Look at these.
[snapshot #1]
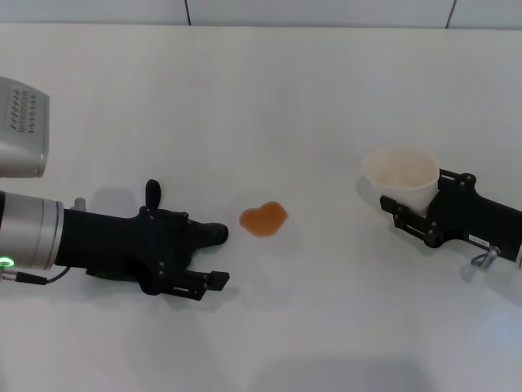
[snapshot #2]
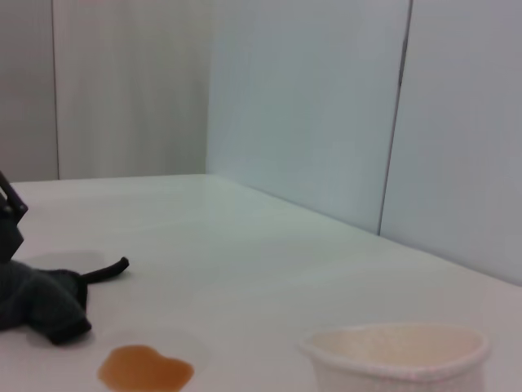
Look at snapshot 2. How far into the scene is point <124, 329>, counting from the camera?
33 cm
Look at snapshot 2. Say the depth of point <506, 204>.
47 cm
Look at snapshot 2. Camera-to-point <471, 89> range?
49 cm
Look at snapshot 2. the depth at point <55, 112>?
173 cm
